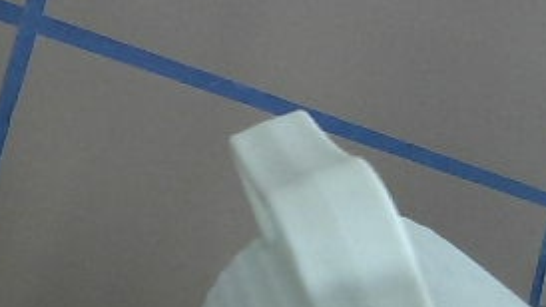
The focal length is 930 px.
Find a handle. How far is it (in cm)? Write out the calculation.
Pixel: (325, 214)
Edge pixels: (281, 256), (396, 211)
Size in pixels = sqrt((396 - 281)**2 + (256 - 211)**2) = 123 px
Physical size ~ 2.5 cm
Depth = focal length * physical size / size in pixels = 930 * 2.5 / 123 = 18.9 cm
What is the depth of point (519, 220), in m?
0.610
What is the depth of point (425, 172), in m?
0.569
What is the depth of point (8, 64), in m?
0.441
